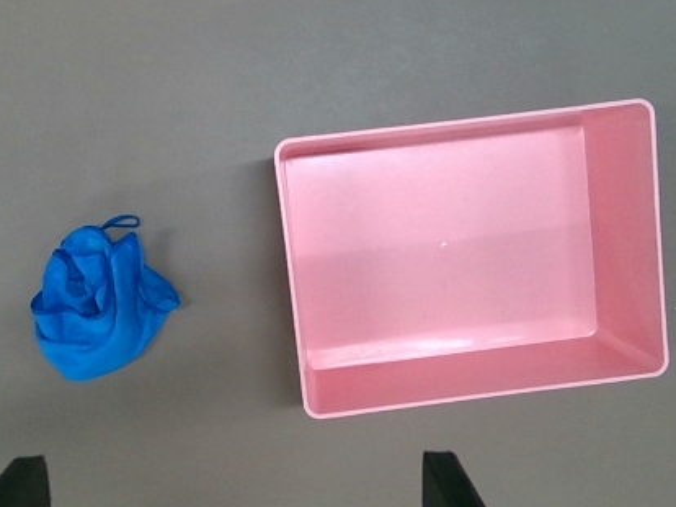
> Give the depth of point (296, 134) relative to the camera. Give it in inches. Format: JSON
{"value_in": 24.1}
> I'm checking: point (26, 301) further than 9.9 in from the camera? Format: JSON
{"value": true}
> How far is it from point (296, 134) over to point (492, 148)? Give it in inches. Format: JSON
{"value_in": 7.6}
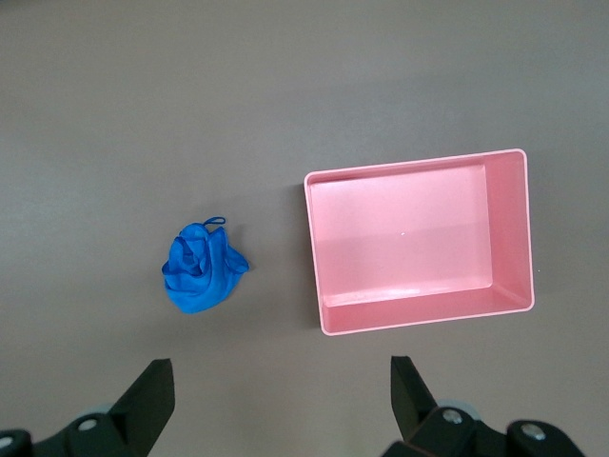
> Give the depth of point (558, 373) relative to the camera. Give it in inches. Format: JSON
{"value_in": 26.0}
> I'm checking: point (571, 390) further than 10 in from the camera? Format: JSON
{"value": true}
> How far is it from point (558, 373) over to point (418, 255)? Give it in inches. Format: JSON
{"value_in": 13.5}
